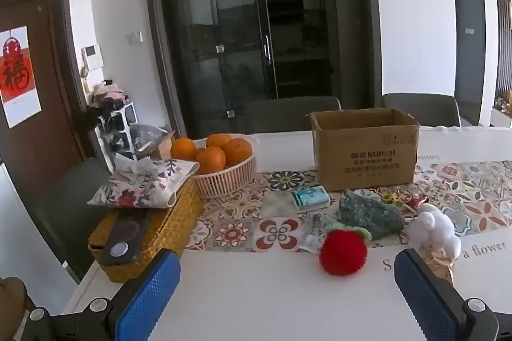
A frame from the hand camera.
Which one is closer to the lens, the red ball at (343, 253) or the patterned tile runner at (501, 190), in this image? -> The red ball
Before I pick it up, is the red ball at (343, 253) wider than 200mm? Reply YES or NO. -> NO
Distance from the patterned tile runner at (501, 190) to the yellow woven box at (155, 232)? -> Roughly 787mm
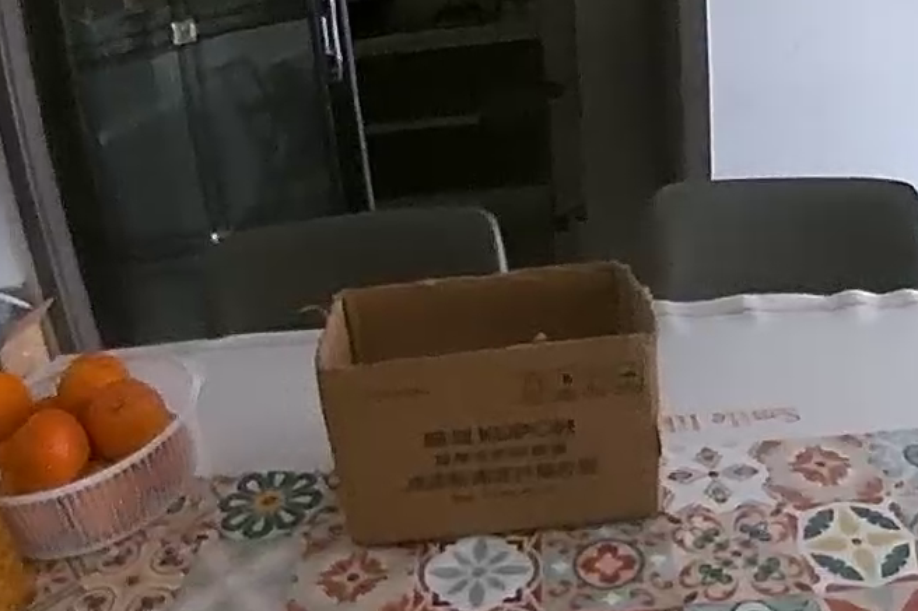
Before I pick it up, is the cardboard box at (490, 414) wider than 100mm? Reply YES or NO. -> YES
